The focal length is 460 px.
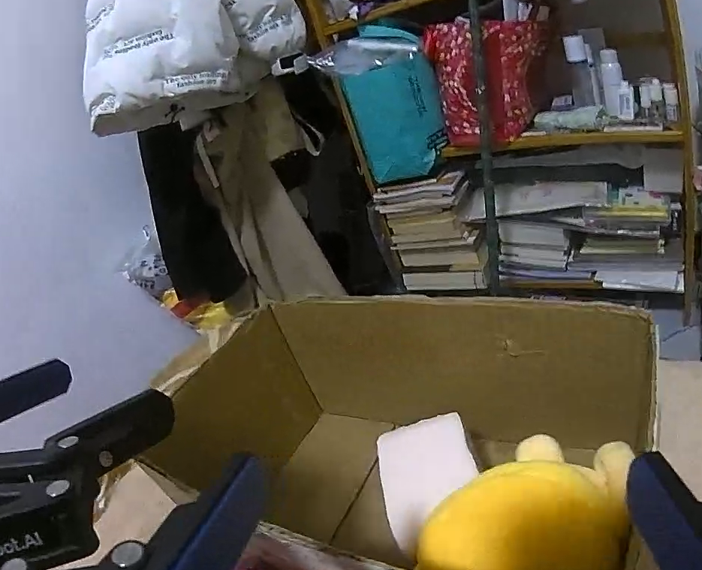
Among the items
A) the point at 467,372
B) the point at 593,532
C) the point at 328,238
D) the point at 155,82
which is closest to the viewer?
the point at 593,532

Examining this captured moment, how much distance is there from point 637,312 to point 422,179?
82.1cm

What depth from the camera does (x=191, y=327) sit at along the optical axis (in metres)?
1.239

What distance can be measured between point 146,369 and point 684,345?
54.75 inches

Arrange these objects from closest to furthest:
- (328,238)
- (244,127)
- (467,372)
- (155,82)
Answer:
1. (467,372)
2. (155,82)
3. (244,127)
4. (328,238)

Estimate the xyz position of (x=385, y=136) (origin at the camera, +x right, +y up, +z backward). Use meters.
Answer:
(0.061, 0.302, -0.909)

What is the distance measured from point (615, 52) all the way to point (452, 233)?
0.529 m

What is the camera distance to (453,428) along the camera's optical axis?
23.9 centimetres

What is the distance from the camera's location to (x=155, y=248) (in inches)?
46.18

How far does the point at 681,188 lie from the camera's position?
73.5cm

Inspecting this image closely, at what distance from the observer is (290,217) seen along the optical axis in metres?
1.095

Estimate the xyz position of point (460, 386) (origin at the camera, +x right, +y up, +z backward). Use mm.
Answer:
(65, -61, -270)

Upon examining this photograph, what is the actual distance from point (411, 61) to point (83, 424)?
0.851 meters

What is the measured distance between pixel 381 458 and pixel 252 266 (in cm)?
97.8

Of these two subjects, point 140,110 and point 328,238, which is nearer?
point 140,110

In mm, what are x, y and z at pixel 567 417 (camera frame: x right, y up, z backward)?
(122, -76, -237)

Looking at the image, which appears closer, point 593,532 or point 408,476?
point 593,532

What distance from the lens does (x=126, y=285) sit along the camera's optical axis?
119.0cm

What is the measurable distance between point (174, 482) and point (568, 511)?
0.565 feet

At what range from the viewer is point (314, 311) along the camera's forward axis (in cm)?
30.1

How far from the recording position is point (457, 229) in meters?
0.985

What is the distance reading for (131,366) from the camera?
4.015 feet

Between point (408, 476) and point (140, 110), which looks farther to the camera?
point (140, 110)
